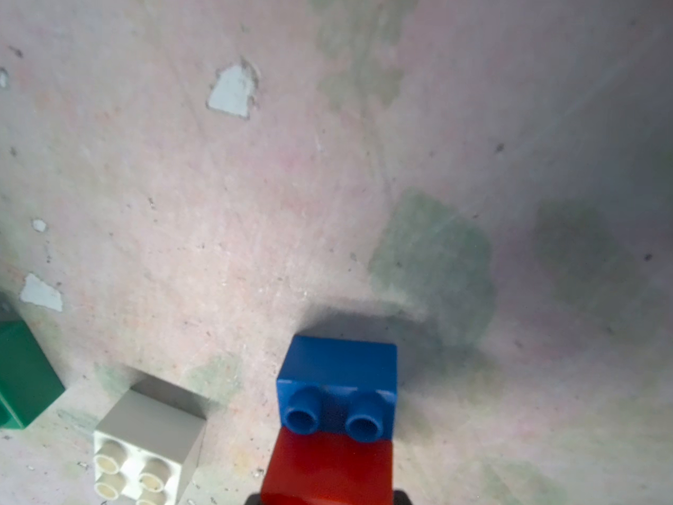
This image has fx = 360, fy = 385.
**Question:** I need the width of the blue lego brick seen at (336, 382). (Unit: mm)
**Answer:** 31 millimetres

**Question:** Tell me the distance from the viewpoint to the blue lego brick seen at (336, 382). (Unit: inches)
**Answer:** 3.6 inches

